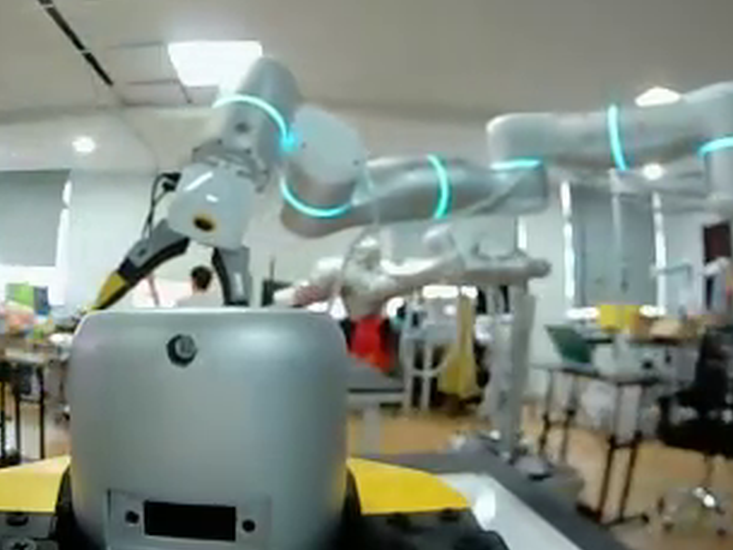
Q1. How far away does the spot at 628,58 sit from the point where this was shot?
A: 43.7 feet
B: 10.3 feet
C: 21.2 feet
D: 5.0 feet
A1. B

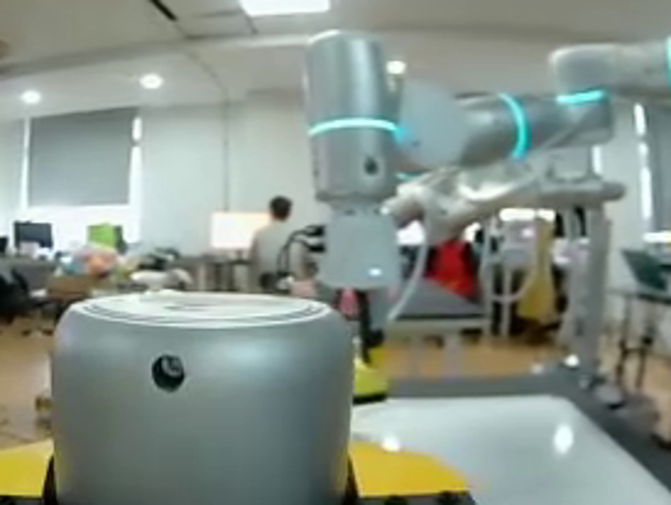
Q2. How far away does the spot at 439,126 sit from the point where this was shot?
A: 2.0 feet
B: 4.1 feet
C: 8.3 feet
D: 17.0 feet
A2. A

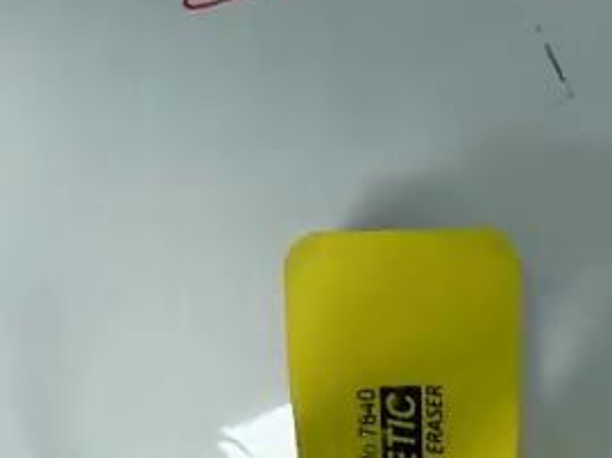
Q3. How far away does the spot at 409,109 sit from the point where this was shot?
A: 0.2 feet
B: 0.7 feet
C: 0.4 feet
A3. C

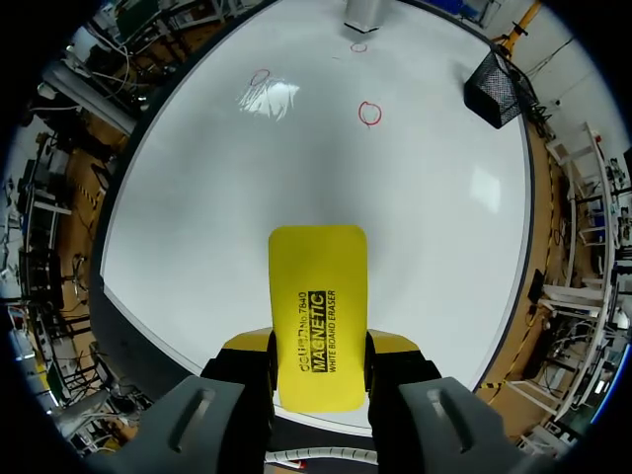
Q4. How far away does the spot at 355,278 sit from the point where this was shot?
A: 0.7 feet
B: 0.3 feet
C: 0.5 feet
D: 1.1 feet
A4. B

